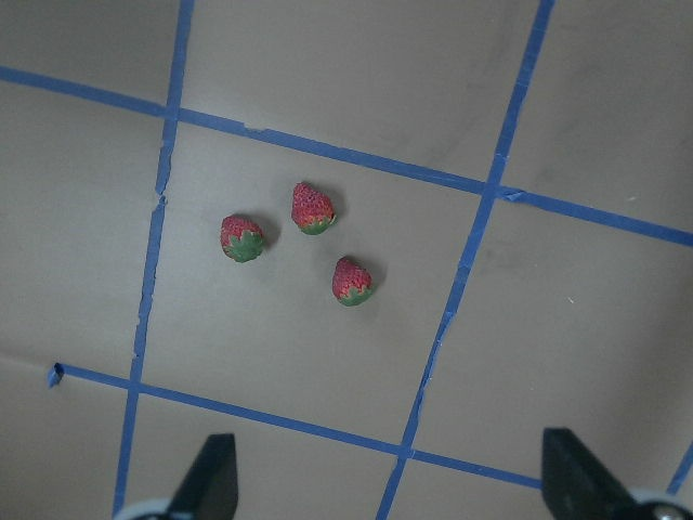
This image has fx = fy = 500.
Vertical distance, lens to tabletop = 37.9 centimetres
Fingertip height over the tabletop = 24.1 centimetres
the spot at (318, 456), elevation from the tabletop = 0.0 centimetres
